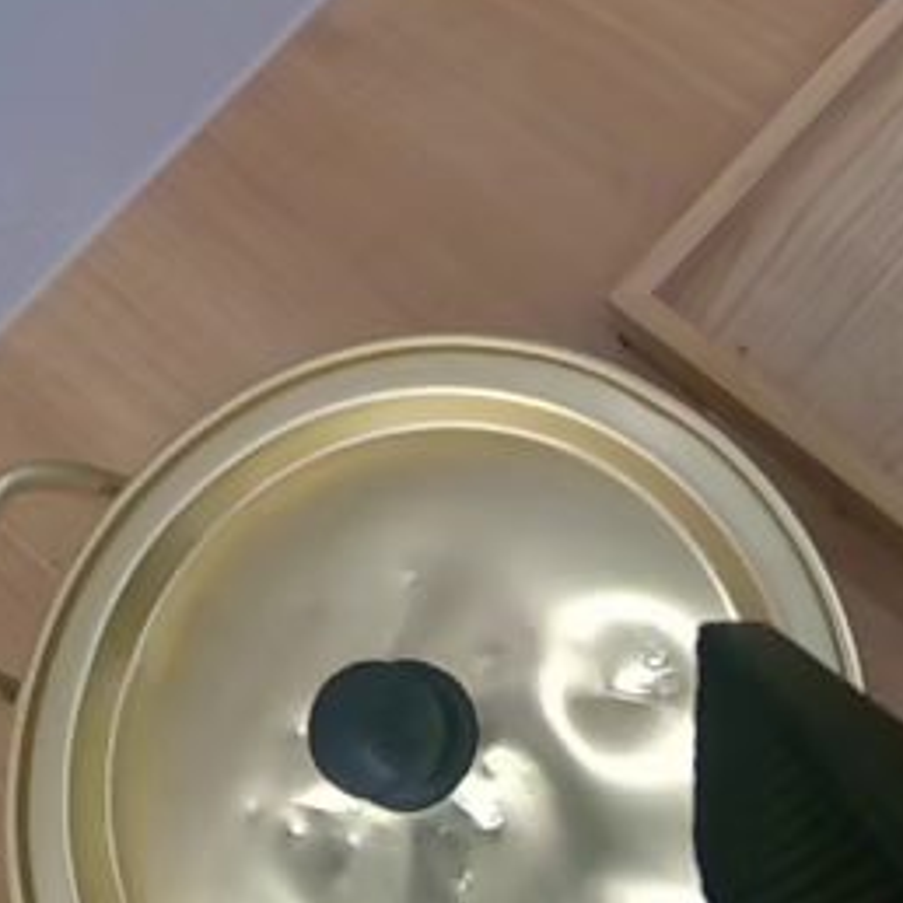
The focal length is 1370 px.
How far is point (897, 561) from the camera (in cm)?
32.3
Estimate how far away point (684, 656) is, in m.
0.257
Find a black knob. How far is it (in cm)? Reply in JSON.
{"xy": [393, 722], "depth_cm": 23.8}
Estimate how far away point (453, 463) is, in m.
0.286
